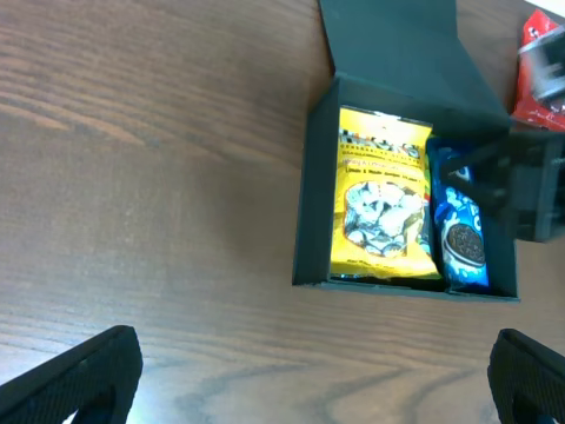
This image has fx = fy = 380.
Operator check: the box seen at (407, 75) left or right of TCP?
right
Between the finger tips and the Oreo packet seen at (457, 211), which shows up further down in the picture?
In the picture, the finger tips appear further down.
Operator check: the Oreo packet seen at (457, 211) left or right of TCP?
right
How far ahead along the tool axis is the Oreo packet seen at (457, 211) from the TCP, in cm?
That'd be 28.4 cm.
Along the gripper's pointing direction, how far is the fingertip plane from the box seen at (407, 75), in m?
0.328 m from the fingertips.
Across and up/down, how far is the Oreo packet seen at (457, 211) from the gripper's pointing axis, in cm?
You'd move 14.9 cm to the right and 10.1 cm down.
